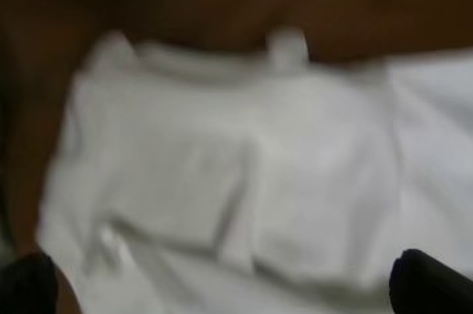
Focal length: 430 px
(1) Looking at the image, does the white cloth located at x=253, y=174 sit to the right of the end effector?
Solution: Yes
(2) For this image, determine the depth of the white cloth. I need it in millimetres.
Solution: 346 millimeters
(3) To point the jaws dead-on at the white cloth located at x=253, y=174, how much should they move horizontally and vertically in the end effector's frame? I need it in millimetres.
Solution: 22 millimeters right, then 119 millimeters down
